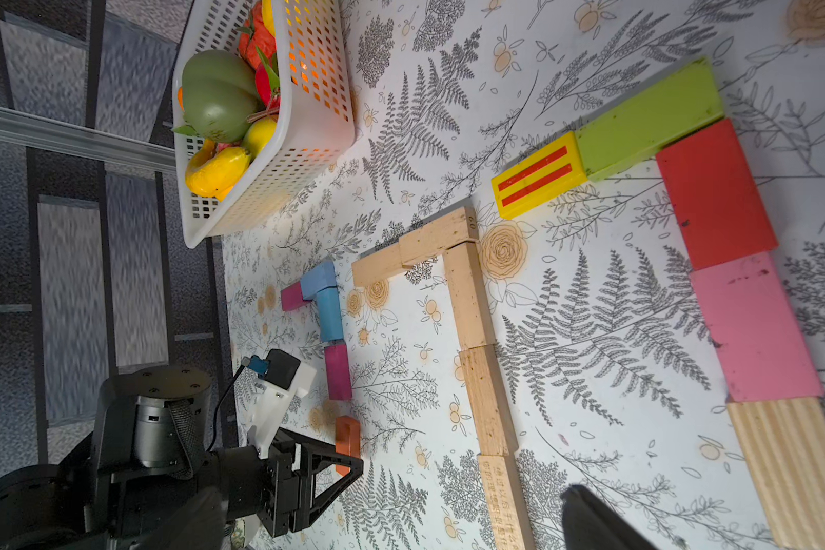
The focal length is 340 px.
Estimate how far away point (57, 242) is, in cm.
60.5
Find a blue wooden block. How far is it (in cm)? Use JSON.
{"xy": [320, 278], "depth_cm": 42.2}
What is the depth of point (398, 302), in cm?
34.5
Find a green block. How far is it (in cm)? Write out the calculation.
Location: (676, 107)
Endpoints: (634, 95), (663, 147)
Size in the image = √((663 - 634)² + (147 - 95)²) = 60 px
Actual size ≈ 3.1 cm
Distance from the camera = focal length × actual size / size in the image = 340 × 3.1 / 60 = 17.6 cm
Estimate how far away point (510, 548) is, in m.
0.249
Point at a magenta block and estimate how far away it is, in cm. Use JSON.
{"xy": [334, 353], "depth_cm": 40.8}
